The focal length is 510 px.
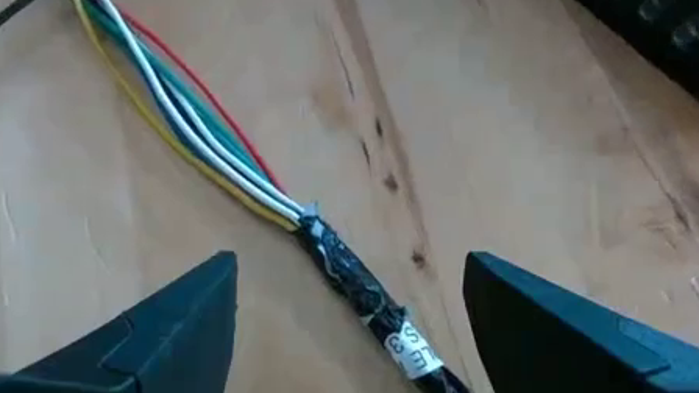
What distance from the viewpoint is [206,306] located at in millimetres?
78

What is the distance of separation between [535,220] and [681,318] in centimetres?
5.1

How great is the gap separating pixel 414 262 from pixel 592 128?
8.3 cm

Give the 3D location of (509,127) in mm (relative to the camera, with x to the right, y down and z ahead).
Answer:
(56, -25, 184)

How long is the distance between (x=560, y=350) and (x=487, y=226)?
3.77 inches

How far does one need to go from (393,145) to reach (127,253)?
0.096 metres

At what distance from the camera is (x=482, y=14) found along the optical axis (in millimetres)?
202

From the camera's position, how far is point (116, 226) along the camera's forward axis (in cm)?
16.0

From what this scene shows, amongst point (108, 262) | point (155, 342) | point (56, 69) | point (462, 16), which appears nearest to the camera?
point (155, 342)

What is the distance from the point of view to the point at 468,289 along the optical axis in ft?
0.349

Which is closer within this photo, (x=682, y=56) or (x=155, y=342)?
(x=155, y=342)

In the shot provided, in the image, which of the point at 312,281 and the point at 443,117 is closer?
the point at 312,281

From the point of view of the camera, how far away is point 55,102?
175 millimetres

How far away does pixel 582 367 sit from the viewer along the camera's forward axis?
2.82 inches

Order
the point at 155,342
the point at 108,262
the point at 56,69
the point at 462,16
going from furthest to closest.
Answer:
the point at 462,16
the point at 56,69
the point at 108,262
the point at 155,342

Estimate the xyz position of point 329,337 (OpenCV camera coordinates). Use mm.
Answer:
(-6, 43, 153)

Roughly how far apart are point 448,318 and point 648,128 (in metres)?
0.103

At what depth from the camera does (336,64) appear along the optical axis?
18.9 centimetres

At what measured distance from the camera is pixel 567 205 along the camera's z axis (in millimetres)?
175

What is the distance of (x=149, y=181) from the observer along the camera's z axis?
0.167 m

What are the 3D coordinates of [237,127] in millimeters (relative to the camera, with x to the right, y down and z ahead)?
(-40, -25, 176)

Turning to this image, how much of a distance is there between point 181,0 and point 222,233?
99mm

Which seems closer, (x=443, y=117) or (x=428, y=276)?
(x=428, y=276)
